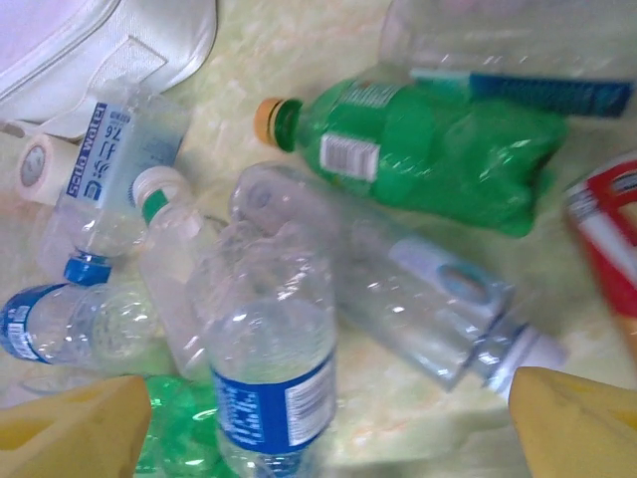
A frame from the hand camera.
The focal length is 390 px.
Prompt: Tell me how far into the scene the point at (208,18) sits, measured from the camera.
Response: 0.320 m, roughly.

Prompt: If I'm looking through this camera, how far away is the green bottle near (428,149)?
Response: It's roughly 0.167 m from the lens.

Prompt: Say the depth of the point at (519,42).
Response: Close to 0.169 m.

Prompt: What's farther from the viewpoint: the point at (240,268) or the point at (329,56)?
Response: the point at (329,56)

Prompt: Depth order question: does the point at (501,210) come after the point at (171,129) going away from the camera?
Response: No.

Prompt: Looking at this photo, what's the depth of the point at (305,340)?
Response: Roughly 0.150 m.

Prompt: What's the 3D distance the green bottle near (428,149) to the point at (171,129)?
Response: I get 0.227 m.

